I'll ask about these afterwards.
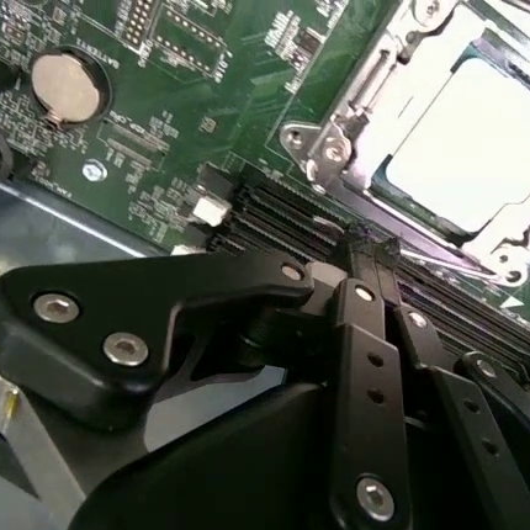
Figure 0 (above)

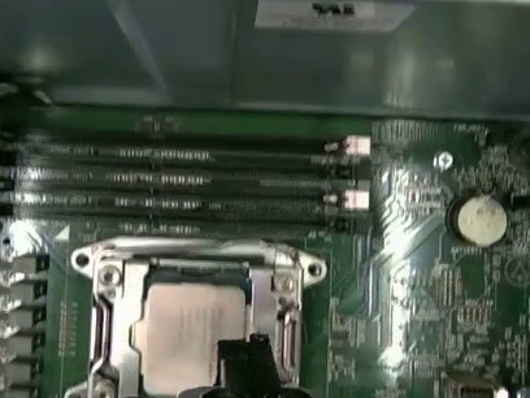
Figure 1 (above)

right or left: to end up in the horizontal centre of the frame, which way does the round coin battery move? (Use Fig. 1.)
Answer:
left
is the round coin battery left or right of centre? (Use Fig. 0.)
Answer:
left
